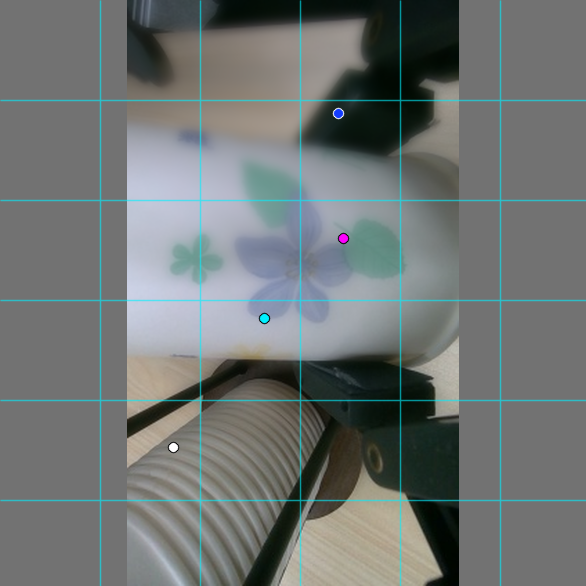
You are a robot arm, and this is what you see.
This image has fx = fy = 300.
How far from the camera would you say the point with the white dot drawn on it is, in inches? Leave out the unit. 4.6
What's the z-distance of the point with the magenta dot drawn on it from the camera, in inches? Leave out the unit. 2.2
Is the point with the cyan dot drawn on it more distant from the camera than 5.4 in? no
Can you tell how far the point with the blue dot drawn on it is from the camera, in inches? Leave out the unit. 2.5
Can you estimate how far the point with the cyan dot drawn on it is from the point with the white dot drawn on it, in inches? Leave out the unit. 3.6
